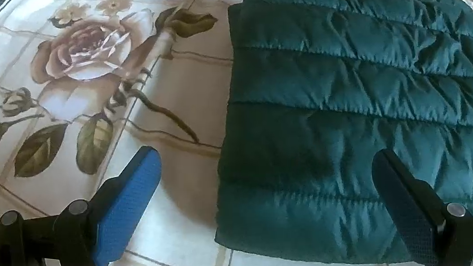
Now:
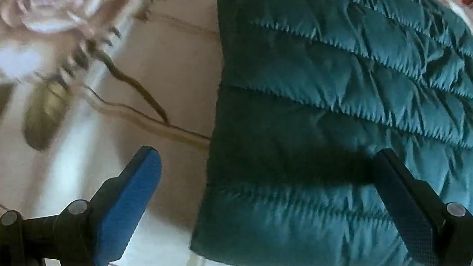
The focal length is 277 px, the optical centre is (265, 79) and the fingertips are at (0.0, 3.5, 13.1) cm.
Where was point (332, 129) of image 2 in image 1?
[319, 125]
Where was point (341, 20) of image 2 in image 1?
[326, 30]
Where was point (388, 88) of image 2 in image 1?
[374, 82]
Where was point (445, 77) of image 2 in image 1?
[438, 62]
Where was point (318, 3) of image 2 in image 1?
[304, 19]
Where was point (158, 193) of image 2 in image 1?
[191, 199]
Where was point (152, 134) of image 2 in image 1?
[184, 151]
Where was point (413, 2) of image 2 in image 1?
out of view
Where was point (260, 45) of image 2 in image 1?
[256, 64]
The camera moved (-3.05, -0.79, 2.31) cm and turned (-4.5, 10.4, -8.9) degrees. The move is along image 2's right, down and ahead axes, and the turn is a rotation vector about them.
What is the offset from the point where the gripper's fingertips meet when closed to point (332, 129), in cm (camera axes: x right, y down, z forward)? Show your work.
Same point in image 1: (319, 125)
Lens distortion: small
With the camera's turn undone = (319, 125) rotated by (4.5, -10.4, 8.9) degrees = (262, 106)
Disparity in x = 262 − 332 = -70 px
Pixels from centre = 262 − 265 = -3 px
Depth = (focal length × move right − pixels from centre × move ahead) ÷ disparity = (277 × (-3.05) − (-3) × 2.31) ÷ (-70) = (-844.85 − (-6.93)) ÷ (-70) = -837.92 ÷ (-70) = 12.0 cm
Right of the camera = (x − centre x) × depth ÷ focal length = (332 − 265) × 12.0 ÷ 277 = 2.9 cm
Down from the camera = (y − centre y) × depth ÷ focal length = (129 − 79) × 12.0 ÷ 277 = 2.2 cm
Offset = (right, down, depth) − fingertips = (2.9, 2.2, 12.0) − (0.0, 3.5, 13.1) = (2.9, -1.3, -1.1) cm
Between the fingers? maybe
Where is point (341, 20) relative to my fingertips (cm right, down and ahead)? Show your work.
Same point in image 1: (326, 30)
Lens distortion: small
With the camera's turn undone = (326, 30) rotated by (4.5, -10.4, 8.9) degrees = (284, 15)
Disparity in x = 284 − 341 = -57 px
Pixels from centre = 284 − 265 = 19 px
Depth = (focal length × move right − pixels from centre × move ahead) ÷ disparity = (277 × (-3.05) − 19 × 2.31) ÷ (-57) = (-844.85 − 43.89) ÷ (-57) = -888.74 ÷ (-57) = 15.6 cm
Right of the camera ≈ 4.4 cm
Down from the camera ≈ -3.5 cm
Offset = (right, down, depth) − fingertips = (4.4, -3.5, 15.6) − (0.0, 3.5, 13.1) = (4.4, -7.0, 2.5) cm
Between the fingers? no
